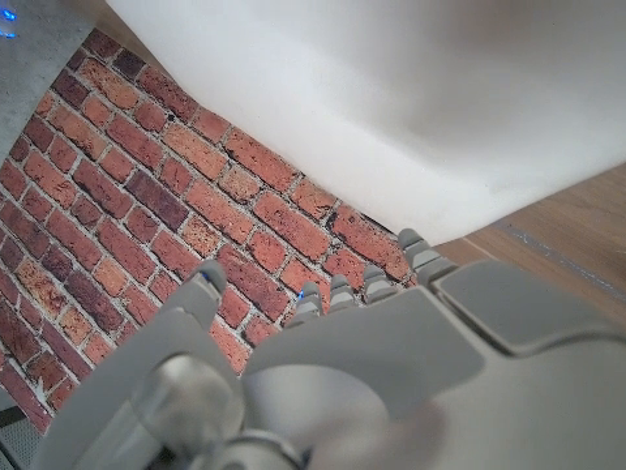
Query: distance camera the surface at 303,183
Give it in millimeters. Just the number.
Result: 614
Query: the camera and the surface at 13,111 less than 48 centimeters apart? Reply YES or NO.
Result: NO
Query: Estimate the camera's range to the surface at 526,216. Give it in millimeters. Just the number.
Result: 263
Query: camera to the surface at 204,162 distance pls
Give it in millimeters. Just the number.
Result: 657
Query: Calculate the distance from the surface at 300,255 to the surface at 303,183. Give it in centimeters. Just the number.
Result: 13.9
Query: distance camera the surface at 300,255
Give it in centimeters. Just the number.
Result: 59.6
